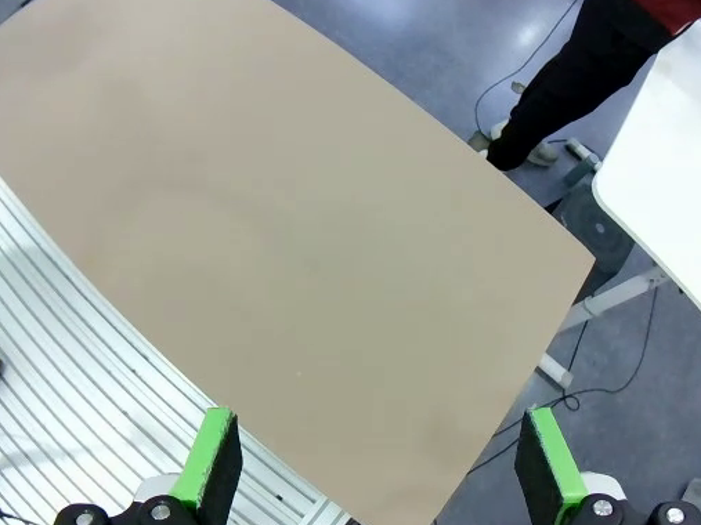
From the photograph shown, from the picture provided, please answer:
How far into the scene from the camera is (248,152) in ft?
2.507

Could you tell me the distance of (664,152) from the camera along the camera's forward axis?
0.998 meters

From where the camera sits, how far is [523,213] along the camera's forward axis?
828mm

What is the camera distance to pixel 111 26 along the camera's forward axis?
2.664 ft

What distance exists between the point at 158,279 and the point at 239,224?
5.62 inches

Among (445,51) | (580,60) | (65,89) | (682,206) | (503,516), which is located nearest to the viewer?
(65,89)

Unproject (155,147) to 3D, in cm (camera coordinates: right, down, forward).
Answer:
(-30.7, -18.4, 73.8)

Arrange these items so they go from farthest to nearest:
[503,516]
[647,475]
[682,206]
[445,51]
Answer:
[445,51] > [647,475] > [503,516] > [682,206]

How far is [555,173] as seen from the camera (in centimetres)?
205.1

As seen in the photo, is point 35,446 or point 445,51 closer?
point 35,446

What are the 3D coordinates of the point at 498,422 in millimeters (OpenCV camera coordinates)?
(216, 232, 686)

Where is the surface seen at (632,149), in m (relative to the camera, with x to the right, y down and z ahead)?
(0.620, -0.257, 0.970)

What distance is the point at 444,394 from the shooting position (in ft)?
2.250

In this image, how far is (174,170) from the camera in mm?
729

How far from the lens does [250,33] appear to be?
0.857 m

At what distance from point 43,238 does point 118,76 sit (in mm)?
314

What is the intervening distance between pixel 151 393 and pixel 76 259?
243 millimetres

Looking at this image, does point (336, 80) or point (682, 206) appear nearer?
point (336, 80)

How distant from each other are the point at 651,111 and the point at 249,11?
95.5 cm

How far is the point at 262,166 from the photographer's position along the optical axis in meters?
0.759

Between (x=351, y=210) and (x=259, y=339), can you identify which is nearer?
(x=259, y=339)

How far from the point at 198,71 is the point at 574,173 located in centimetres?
175.4

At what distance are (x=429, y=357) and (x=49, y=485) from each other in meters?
0.640
